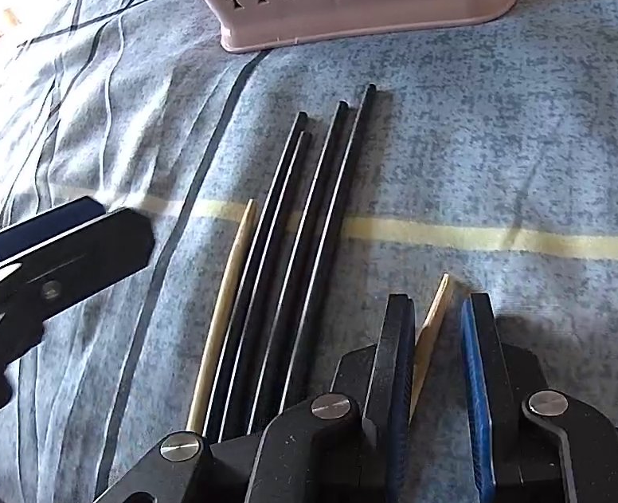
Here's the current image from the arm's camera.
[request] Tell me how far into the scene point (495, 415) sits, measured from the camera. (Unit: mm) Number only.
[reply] 77
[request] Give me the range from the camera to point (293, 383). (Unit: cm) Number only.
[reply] 13.7
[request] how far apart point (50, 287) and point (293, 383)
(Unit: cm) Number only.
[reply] 7.2
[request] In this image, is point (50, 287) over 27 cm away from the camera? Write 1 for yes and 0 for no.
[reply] 0
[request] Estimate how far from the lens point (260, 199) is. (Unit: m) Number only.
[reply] 0.175
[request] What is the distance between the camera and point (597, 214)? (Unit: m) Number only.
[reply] 0.118
